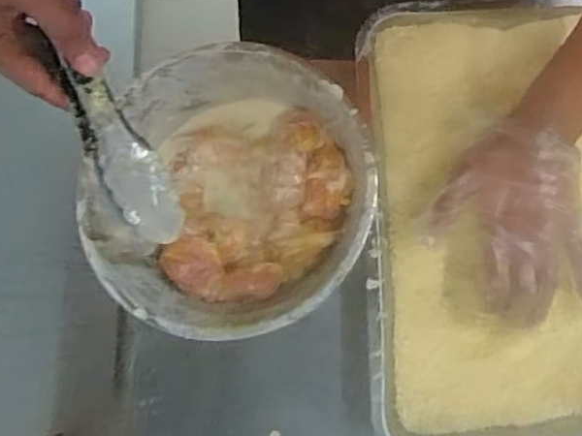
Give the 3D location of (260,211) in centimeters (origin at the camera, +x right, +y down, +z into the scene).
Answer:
(-2.4, -0.8, 55.7)

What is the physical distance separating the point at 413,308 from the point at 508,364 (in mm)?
94

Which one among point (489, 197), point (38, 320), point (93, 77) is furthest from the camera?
point (38, 320)

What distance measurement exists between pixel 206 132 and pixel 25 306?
58.9 cm

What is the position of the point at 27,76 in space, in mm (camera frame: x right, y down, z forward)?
(-162, -92, 414)

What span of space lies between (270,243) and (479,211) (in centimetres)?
17.9

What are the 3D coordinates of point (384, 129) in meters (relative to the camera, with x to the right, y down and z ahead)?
(0.084, -0.080, 0.540)

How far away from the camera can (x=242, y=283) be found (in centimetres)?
53.3

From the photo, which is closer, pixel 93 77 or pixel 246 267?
pixel 93 77

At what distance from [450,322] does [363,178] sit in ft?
0.495

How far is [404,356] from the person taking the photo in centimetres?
52.4

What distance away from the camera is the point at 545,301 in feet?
1.585

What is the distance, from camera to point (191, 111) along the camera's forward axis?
0.571 meters

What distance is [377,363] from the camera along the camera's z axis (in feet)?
1.635

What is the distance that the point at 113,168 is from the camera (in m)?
0.425

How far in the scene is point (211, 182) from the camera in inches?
22.62

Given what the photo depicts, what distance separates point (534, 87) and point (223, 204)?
0.289 metres

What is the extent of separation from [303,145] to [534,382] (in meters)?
0.283

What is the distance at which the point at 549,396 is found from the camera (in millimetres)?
511

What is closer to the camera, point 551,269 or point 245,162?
point 551,269

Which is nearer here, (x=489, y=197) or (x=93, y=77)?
(x=93, y=77)

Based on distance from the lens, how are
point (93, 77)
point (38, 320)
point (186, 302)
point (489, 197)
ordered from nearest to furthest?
point (93, 77) < point (489, 197) < point (186, 302) < point (38, 320)

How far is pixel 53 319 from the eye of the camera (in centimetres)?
107.8
